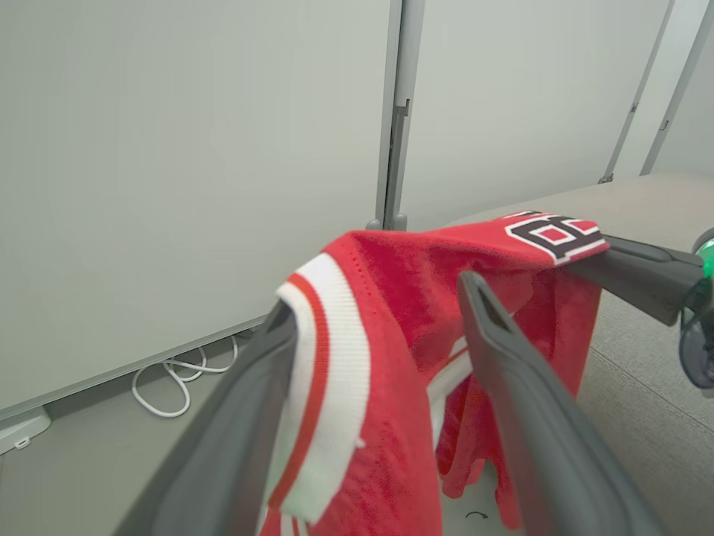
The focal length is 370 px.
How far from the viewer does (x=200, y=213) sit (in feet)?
2.031

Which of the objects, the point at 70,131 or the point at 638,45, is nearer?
the point at 70,131

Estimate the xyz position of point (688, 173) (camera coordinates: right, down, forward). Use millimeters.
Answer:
(977, -278, 938)

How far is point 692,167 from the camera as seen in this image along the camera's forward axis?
3.511 ft

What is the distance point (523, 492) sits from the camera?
0.059m

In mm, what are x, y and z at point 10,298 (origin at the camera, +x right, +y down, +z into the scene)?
(-479, 43, 537)

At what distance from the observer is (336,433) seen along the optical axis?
0.086 m

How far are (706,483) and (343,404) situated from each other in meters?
0.398

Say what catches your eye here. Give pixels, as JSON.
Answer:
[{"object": "striped hem", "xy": [329, 372]}]

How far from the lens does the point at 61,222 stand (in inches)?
20.71

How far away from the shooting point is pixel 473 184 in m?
0.955

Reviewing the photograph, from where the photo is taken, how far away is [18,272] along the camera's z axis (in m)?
0.528

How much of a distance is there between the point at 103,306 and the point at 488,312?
683 mm

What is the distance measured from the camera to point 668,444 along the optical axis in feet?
0.993

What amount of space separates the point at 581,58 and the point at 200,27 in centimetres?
96.8

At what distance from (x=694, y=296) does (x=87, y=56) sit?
622 millimetres

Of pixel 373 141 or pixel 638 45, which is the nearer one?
pixel 373 141

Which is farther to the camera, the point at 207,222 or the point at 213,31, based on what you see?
the point at 207,222
